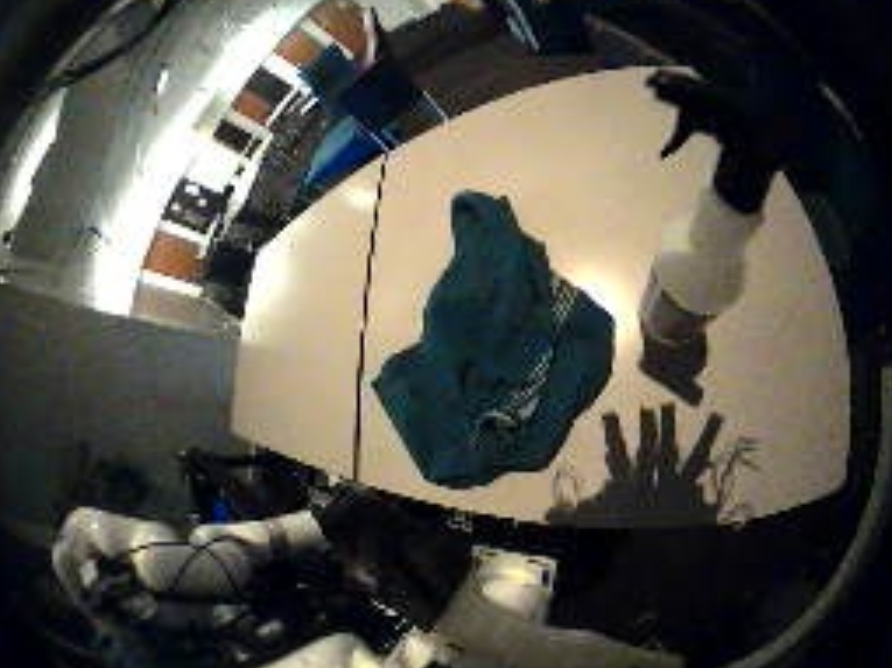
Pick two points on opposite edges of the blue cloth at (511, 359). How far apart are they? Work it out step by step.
Physical span ≈ 24.6 cm
Edge pixels: (423, 321), (597, 396)
Span in the image = sqrt((597 - 423)^2 + (396 - 321)^2) = 189 px
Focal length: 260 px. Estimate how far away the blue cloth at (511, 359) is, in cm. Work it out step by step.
Distance from the camera = focal length * physical span / span in the image = 260 * 24.6 / 189 = 33.8 cm
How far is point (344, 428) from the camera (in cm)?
51.1
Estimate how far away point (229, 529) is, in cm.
37.6
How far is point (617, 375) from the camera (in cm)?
27.5
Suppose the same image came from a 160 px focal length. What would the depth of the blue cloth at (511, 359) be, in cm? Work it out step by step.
Distance from the camera = focal length * physical span / span in the image = 160 * 24.6 / 189 = 20.8 cm
